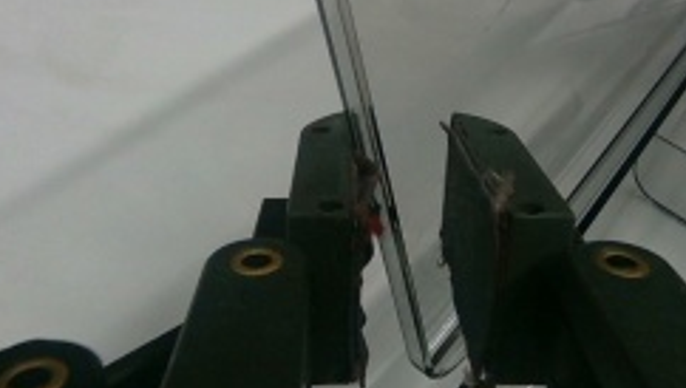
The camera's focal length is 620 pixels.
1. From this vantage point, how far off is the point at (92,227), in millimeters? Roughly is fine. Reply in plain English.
That's 182 mm.
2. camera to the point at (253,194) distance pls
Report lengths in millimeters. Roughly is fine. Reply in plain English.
Roughly 194 mm from the viewpoint.
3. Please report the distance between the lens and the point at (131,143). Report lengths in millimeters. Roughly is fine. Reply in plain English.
201 mm from the camera.
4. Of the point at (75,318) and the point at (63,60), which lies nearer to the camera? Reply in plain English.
the point at (75,318)
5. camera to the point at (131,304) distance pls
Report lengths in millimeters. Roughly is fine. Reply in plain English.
Somewhere near 170 mm.
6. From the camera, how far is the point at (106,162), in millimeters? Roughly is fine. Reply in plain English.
That's 196 mm.
